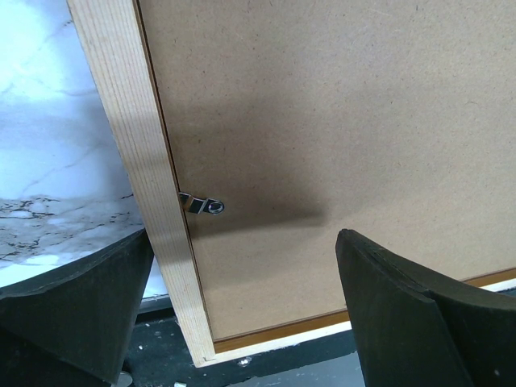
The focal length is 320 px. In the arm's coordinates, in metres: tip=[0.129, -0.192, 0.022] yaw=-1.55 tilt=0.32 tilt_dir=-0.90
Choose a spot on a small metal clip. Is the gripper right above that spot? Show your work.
Small metal clip: at (192, 205)
Spot straight below the gripper: (242, 225)
Offset right in the picture ~ -0.022 m
Offset up in the picture ~ 0.017 m
Picture right, in the arm's axes = (cos(yaw), sin(yaw)) = (cos(-1.55), sin(-1.55)) = (0.021, -1.000)
Picture up, in the arm's axes = (-sin(yaw), cos(yaw)) = (1.000, 0.021)
Move = offset right * picture right + offset up * picture up = -0.022 * (0.021, -1.000) + 0.017 * (1.000, 0.021) = (0.017, 0.022) m
New position = tip + move = (0.129, -0.192) + (0.017, 0.022) = (0.146, -0.170) m
Distance to move = sqrt(0.017**2 + 0.022**2) = 0.028 m
Lined up (within 0.02 m)? 0.028 >= 0.02, so no
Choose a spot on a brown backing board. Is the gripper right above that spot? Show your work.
Brown backing board: at (328, 116)
Spot straight below the gripper: (242, 225)
Offset right in the picture ~ 0.039 m
Offset up in the picture ~ 0.052 m
Picture right, in the arm's axes = (cos(yaw), sin(yaw)) = (cos(-1.55), sin(-1.55)) = (0.021, -1.000)
Picture up, in the arm's axes = (-sin(yaw), cos(yaw)) = (1.000, 0.021)
Move = offset right * picture right + offset up * picture up = 0.039 * (0.021, -1.000) + 0.052 * (1.000, 0.021) = (0.053, -0.038) m
New position = tip + move = (0.129, -0.192) + (0.053, -0.038) = (0.182, -0.230) m
Distance to move = sqrt(0.053**2 + (-0.038)**2) = 0.065 m
Lined up (within 0.02 m)? 0.065 >= 0.02, so no
